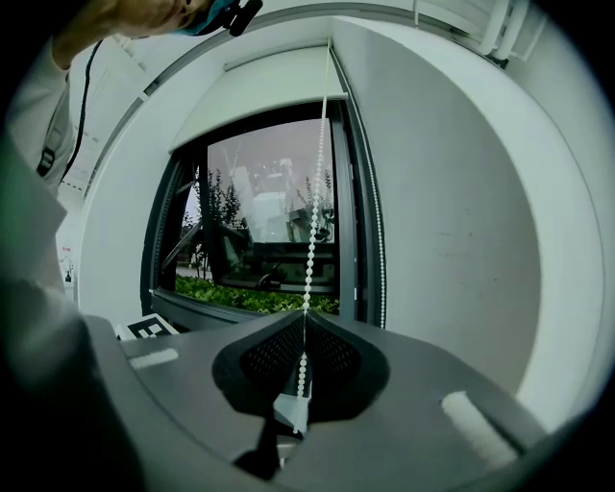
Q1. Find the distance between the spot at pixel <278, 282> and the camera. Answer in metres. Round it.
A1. It's roughly 0.65 metres from the lens.

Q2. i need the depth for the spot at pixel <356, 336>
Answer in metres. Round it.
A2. Around 0.07 metres.

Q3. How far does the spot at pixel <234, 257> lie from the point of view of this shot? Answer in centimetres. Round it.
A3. About 66 centimetres from the camera.

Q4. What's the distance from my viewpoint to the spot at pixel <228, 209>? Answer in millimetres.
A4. Depth: 608 millimetres.

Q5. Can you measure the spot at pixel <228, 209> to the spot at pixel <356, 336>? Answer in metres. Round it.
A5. I'd say 0.70 metres.

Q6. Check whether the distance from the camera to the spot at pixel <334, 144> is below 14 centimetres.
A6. no

